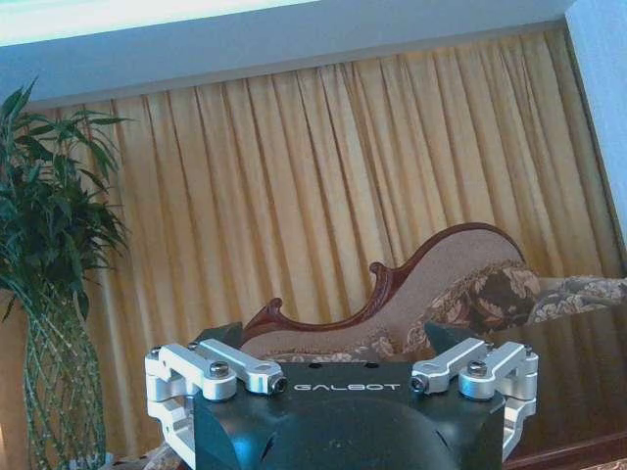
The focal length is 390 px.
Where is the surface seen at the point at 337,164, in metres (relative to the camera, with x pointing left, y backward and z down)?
(-0.145, -2.541, -0.499)

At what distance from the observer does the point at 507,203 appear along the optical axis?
2.648m

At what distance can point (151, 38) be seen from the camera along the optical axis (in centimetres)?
186.7

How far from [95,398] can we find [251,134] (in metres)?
1.728

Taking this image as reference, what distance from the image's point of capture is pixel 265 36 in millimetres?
2045

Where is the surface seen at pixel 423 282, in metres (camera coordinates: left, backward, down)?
(-0.554, -1.974, 0.219)

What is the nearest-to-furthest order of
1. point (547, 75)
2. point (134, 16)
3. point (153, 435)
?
point (134, 16)
point (153, 435)
point (547, 75)

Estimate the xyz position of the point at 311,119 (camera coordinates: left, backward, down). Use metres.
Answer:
(0.029, -2.565, -0.797)

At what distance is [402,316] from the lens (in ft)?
6.297

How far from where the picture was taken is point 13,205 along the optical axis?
161.7 centimetres

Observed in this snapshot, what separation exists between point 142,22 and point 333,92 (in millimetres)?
1232

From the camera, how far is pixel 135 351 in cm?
235.7

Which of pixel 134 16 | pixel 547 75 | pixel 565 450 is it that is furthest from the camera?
pixel 547 75

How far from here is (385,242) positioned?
8.298 feet

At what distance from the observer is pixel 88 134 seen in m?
2.439

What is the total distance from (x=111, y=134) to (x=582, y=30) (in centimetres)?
294.2

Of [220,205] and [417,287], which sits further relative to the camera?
[220,205]

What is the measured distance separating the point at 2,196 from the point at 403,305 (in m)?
1.873

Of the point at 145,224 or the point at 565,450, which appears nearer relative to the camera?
the point at 565,450

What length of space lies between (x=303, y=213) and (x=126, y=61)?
1301 millimetres

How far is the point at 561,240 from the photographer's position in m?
2.690

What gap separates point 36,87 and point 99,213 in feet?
2.855

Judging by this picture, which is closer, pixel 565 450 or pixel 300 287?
pixel 565 450
